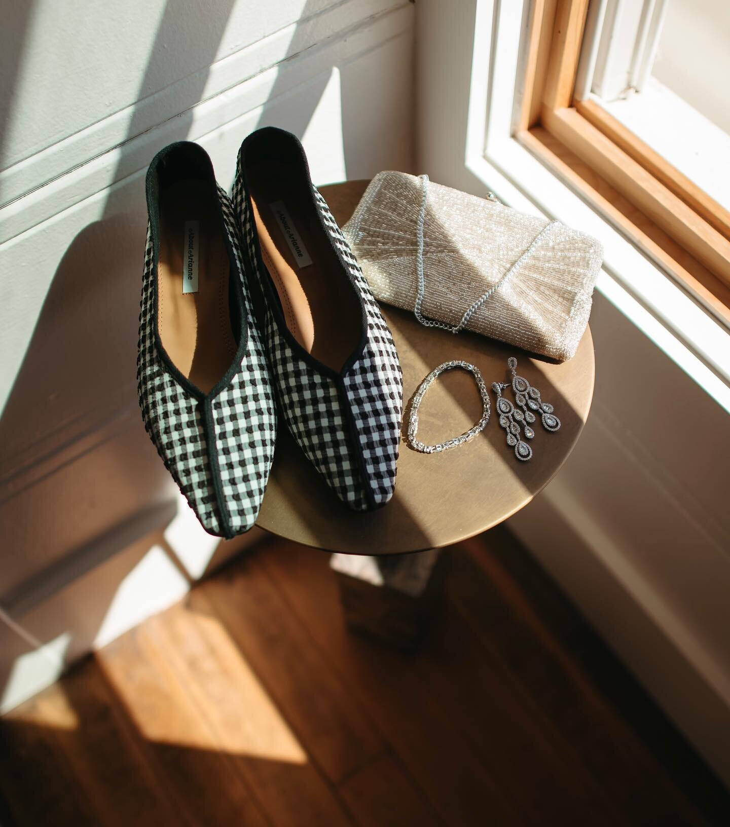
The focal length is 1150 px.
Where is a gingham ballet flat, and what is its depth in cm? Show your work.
Pixel: (204, 346)
Opposite edges: (177, 145), (227, 535)
Size in the image = sqrt((227 - 177)**2 + (535 - 145)**2) = 393 px
Actual size ~ 24.1 cm
Depth = focal length * actual size / size in the image = 1150 * 24.1 / 393 = 70.5 cm
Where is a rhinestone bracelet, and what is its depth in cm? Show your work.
Pixel: (423, 393)
Opposite edges: (420, 451), (474, 366)
Size in the image = sqrt((474 - 420)**2 + (451 - 366)**2) = 101 px
Actual size ~ 6.3 cm
Depth = focal length * actual size / size in the image = 1150 * 6.3 / 101 = 71.7 cm
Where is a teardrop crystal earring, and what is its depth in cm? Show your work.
Pixel: (512, 423)
Opposite edges: (496, 382), (527, 459)
Size in the image = sqrt((527 - 496)**2 + (459 - 382)**2) = 83 px
Actual size ~ 5.2 cm
Depth = focal length * actual size / size in the image = 1150 * 5.2 / 83 = 72.0 cm
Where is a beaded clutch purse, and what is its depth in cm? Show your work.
Pixel: (474, 264)
Opposite edges: (353, 214), (588, 308)
Size in the image = sqrt((588 - 353)**2 + (308 - 214)**2) = 253 px
Actual size ~ 16.6 cm
Depth = focal length * actual size / size in the image = 1150 * 16.6 / 253 = 75.5 cm
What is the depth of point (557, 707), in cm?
98.7
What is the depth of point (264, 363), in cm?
69.9
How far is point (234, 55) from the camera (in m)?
0.757
